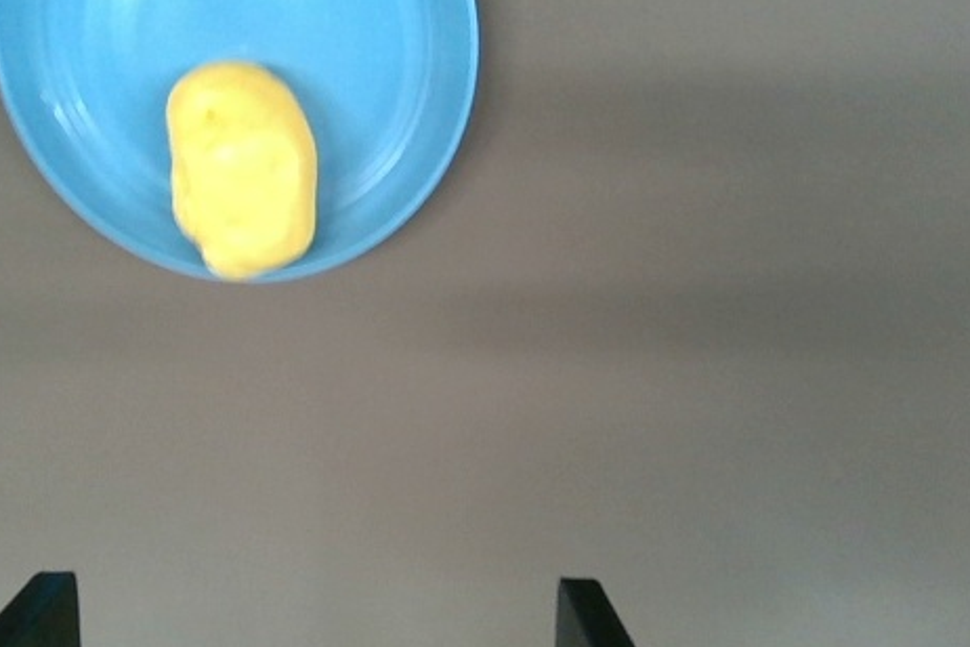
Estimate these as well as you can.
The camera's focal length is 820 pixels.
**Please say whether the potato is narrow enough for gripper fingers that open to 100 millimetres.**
yep

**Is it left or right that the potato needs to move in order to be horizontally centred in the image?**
right

